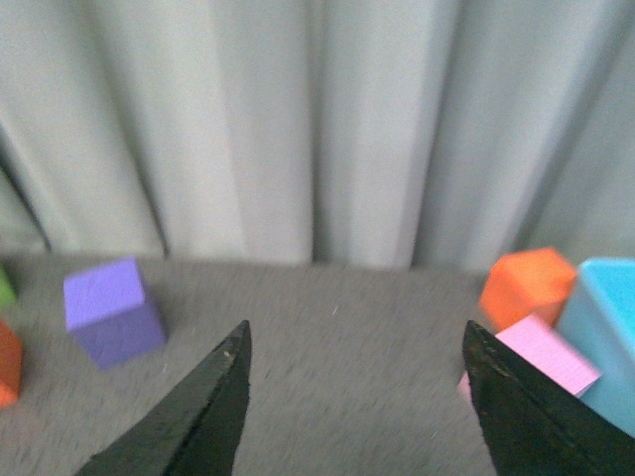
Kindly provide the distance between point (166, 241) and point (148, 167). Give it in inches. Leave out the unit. 3.9
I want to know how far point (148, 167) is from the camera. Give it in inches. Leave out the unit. 15.6
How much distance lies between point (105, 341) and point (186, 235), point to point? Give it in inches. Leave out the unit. 5.7
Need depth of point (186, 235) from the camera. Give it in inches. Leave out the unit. 17.8
